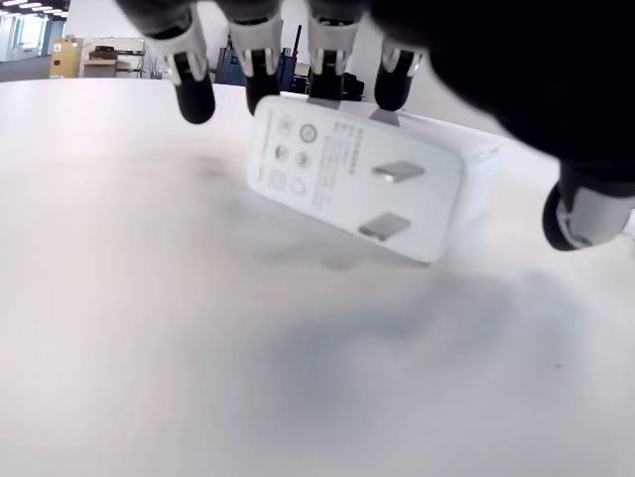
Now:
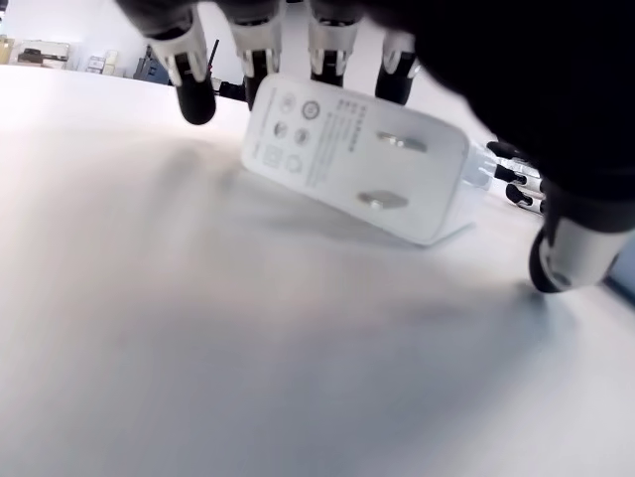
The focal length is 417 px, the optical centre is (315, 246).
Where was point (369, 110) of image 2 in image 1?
moved
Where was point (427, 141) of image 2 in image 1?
moved
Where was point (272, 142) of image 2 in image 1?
moved
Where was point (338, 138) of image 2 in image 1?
moved
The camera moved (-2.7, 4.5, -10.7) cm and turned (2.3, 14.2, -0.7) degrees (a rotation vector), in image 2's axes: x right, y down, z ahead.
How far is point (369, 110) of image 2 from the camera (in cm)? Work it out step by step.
Same point in image 1: it moved, so can't triangulate
Depth by eye ≈ 8.3 cm
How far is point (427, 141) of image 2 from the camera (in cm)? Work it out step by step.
Same point in image 1: it moved, so can't triangulate
Depth by eye ≈ 7.9 cm
